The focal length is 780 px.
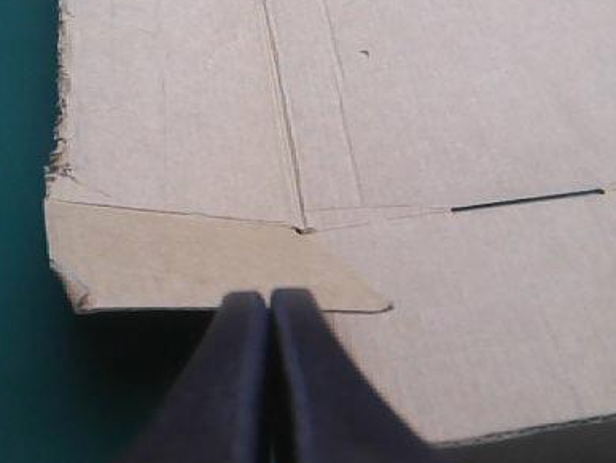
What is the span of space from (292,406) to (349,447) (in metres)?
0.012

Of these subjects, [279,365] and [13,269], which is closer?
[279,365]

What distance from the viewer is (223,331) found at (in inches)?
4.03

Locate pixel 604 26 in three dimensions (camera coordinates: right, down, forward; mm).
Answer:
(134, -94, 361)

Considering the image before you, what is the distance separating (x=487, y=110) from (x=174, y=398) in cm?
27.6

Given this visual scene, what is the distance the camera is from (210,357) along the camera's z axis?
0.097m

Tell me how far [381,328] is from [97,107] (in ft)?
0.519

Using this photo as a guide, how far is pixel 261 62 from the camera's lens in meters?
0.358

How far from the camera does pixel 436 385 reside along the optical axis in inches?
10.72

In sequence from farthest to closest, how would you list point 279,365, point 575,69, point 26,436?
point 575,69 → point 26,436 → point 279,365

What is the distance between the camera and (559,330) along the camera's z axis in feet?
0.926

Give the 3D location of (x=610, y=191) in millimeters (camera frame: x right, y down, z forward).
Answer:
(116, -16, 313)

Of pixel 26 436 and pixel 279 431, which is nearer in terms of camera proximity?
pixel 279 431

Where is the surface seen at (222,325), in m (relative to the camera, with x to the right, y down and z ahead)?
(-0.011, 0.012, 0.105)

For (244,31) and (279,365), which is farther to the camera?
(244,31)

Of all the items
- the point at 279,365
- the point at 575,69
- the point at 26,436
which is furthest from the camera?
the point at 575,69

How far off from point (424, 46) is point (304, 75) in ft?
0.191

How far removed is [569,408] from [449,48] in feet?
0.564

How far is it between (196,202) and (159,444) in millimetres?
240

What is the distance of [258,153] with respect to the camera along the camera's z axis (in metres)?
0.328

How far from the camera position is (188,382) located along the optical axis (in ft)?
0.300

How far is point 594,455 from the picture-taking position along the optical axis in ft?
0.880

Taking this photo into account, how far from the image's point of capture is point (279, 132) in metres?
0.334
